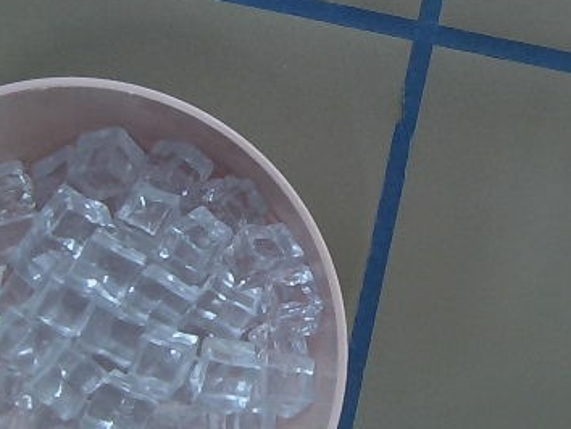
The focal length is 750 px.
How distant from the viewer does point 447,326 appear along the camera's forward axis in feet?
1.201

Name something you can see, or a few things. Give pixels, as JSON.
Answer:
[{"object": "pink bowl", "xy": [320, 305]}]

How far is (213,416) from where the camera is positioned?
32.4 centimetres

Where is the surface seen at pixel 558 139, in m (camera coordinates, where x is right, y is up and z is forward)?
(0.136, 0.037, 0.360)

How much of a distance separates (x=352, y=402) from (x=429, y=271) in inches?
2.96

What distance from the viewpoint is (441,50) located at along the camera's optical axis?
364 millimetres

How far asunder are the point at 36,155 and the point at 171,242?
73mm

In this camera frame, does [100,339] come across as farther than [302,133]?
No

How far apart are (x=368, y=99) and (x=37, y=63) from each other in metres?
0.164

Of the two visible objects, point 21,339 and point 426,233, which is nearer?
point 21,339

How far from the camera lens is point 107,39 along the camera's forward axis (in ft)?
1.238

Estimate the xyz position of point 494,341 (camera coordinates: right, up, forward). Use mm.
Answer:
(104, -63, 364)

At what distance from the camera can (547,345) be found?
1.188 feet

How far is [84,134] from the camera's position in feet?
1.087

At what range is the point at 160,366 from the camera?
1.053ft

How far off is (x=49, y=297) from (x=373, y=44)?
0.624ft

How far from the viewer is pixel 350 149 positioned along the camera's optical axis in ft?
1.208
